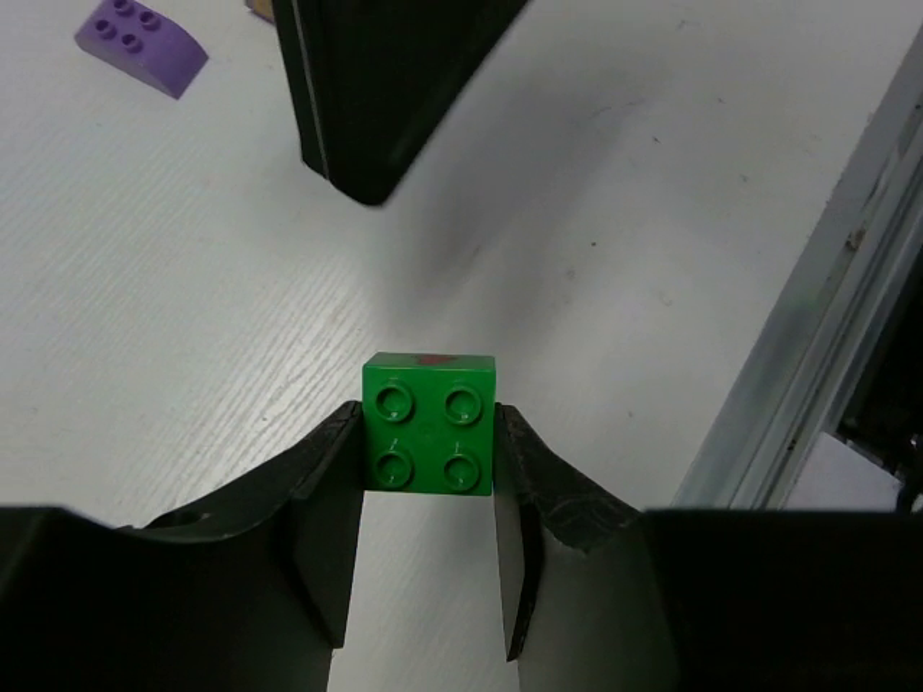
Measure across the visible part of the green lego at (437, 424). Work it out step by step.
Actual size ≈ 3.0 cm
Opposite edges: (365, 422), (492, 426)
Size in the image = √((492 − 365)² + (426 − 422)²) = 127 px
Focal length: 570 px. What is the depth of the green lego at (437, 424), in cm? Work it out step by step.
Depth = focal length × actual size ÷ size in the image = 570 × 3.0 ÷ 127 = 13.5 cm
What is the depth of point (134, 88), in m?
0.309
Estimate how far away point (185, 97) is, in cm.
31.0
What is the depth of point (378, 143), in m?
0.108
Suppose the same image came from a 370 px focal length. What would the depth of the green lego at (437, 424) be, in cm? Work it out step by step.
Depth = focal length × actual size ÷ size in the image = 370 × 3.0 ÷ 127 = 8.7 cm
